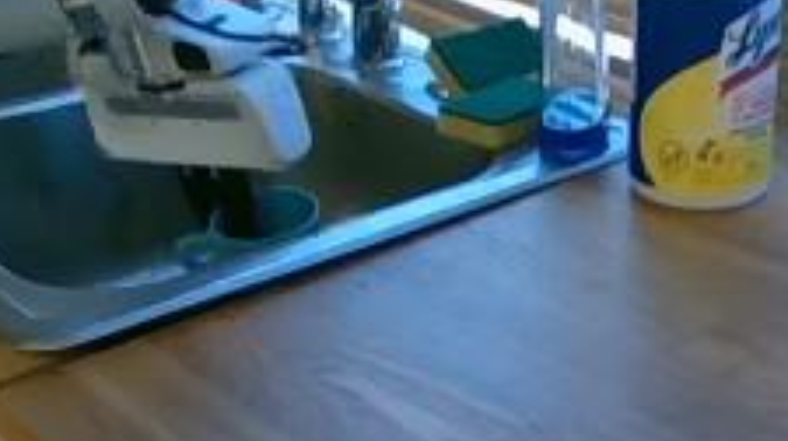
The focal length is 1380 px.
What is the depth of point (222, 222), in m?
1.080
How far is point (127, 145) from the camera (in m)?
1.074
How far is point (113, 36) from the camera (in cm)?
97.2
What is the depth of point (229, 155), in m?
1.020
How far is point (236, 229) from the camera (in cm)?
107.5
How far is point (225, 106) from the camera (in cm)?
99.6
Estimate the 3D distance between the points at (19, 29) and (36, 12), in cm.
2.0
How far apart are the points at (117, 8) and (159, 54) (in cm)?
9.7
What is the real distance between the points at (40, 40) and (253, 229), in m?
0.240
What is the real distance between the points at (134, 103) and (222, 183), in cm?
8.8
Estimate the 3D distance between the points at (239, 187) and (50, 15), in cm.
22.1
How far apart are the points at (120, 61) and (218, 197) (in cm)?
12.7
